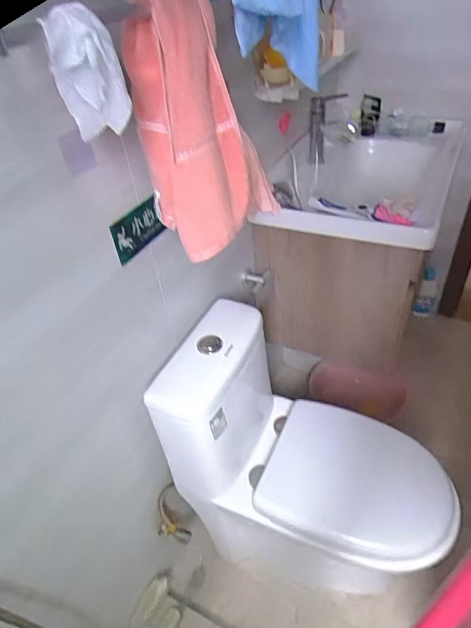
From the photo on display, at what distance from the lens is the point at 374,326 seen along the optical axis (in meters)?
1.227

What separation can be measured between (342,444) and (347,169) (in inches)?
35.36

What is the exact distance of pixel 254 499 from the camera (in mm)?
948

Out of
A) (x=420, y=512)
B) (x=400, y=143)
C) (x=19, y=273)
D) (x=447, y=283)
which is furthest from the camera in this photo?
(x=447, y=283)

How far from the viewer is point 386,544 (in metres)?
0.854

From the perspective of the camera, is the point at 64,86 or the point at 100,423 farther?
the point at 100,423

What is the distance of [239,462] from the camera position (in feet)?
3.590

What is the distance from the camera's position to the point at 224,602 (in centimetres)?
114.6

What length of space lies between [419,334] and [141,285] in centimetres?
144.0

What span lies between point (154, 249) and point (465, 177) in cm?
124.5

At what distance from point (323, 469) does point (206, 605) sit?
1.760ft

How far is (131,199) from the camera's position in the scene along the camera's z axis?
29.22 inches

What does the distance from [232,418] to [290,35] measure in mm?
849

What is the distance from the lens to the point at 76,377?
0.820 metres

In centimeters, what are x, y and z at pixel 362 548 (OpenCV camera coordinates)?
(26.3, 48.5, 86.6)

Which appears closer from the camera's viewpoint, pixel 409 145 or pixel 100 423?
pixel 100 423

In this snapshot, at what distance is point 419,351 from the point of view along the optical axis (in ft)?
5.831

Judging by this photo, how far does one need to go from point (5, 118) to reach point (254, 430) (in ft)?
2.885

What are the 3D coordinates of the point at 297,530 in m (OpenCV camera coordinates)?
(0.133, 0.469, 0.907)

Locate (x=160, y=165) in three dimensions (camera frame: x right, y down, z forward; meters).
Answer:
(-0.114, -0.226, 0.650)

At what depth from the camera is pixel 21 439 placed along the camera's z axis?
0.782 m

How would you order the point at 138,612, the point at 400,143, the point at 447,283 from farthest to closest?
the point at 447,283, the point at 400,143, the point at 138,612

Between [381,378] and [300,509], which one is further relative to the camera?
[381,378]
